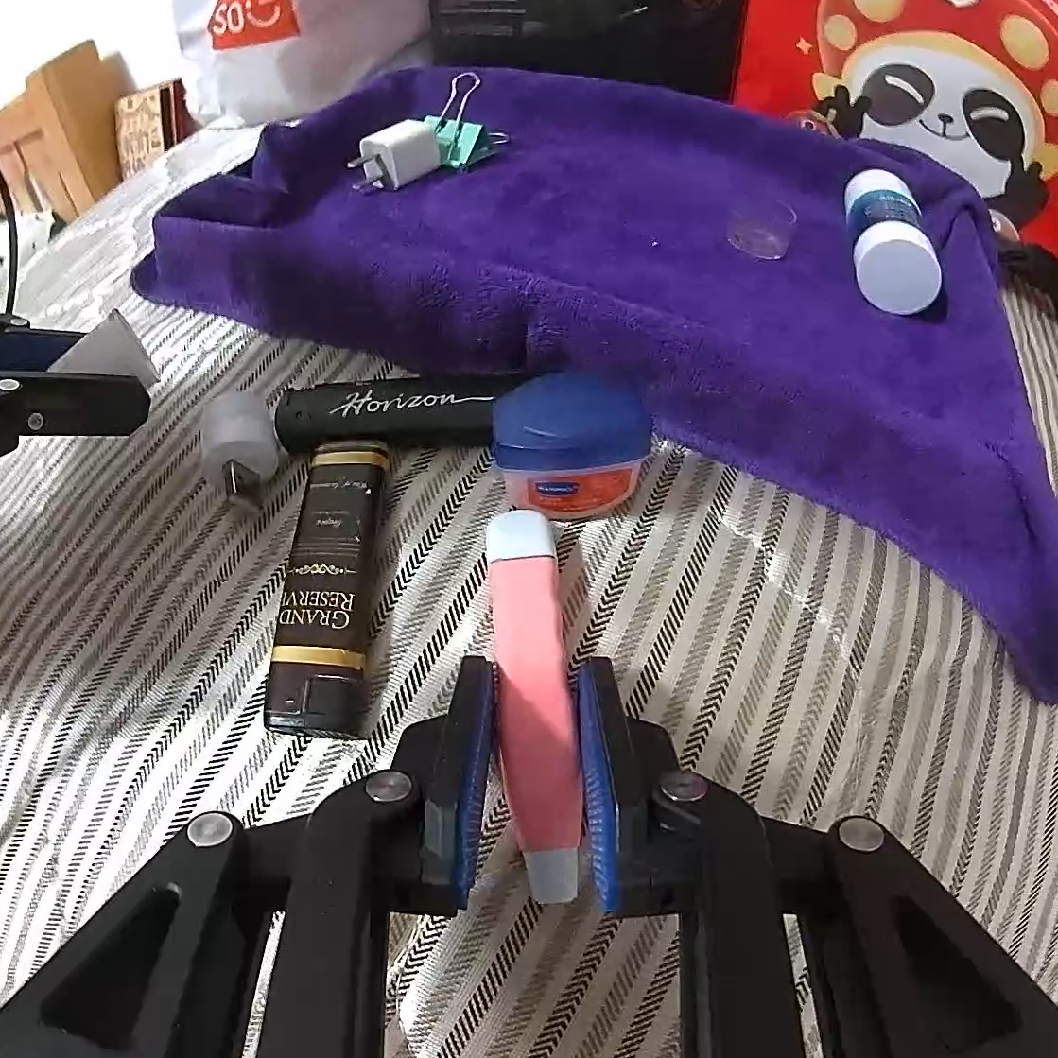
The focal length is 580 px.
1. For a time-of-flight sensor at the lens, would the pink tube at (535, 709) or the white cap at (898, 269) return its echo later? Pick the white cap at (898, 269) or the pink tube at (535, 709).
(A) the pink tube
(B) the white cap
(B)
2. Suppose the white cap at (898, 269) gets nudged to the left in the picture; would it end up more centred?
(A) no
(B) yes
(B)
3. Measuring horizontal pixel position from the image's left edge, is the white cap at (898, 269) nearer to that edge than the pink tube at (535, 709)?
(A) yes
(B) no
(B)
